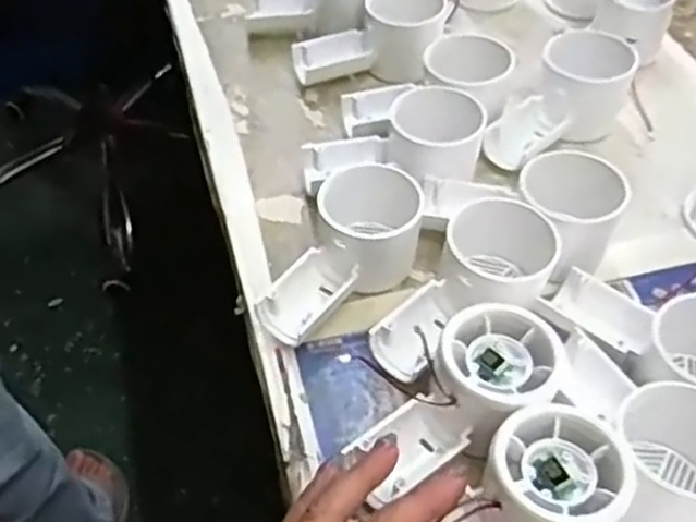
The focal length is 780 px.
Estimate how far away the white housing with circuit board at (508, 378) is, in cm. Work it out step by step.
Edges: (484, 303), (484, 456)
Physical size ~ 7.7 cm
Apparent size = 456 - 303 = 153 px
Depth = focal length * physical size / apparent size = 780 * 7.7 / 153 = 39.3 cm
